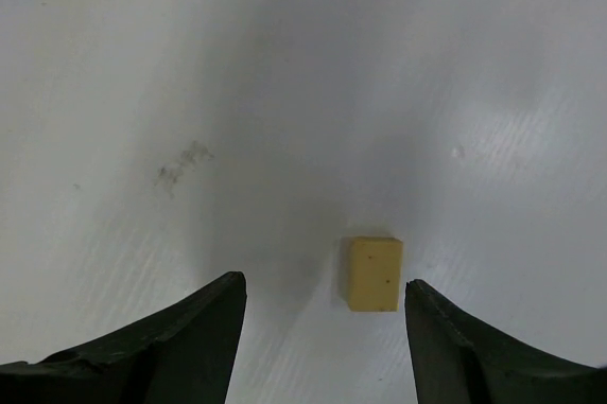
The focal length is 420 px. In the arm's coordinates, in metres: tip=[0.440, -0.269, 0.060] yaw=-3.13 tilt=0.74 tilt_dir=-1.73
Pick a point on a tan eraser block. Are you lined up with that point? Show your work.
Tan eraser block: at (376, 257)
Where the gripper would land, going straight down: (312, 261)
Offset right in the picture ≈ 0.027 m
Offset up in the picture ≈ 0.003 m
Picture right, in the arm's axes = (cos(yaw), sin(yaw)) = (cos(-3.13), sin(-3.13)) = (-1.000, -0.012)
Picture up, in the arm's axes = (-sin(yaw), cos(yaw)) = (0.012, -1.000)
Move = offset right * picture right + offset up * picture up = 0.027 * (-1.000, -0.012) + 0.003 * (0.012, -1.000) = (-0.027, -0.003) m
Target = tip + move = (0.440, -0.269) + (-0.027, -0.003) = (0.413, -0.272) m
Length of the move = sqrt((-0.027)^2 + (-0.003)^2) = 0.027 m
Lined up (within 0.02 m)? 0.027 >= 0.02, so no
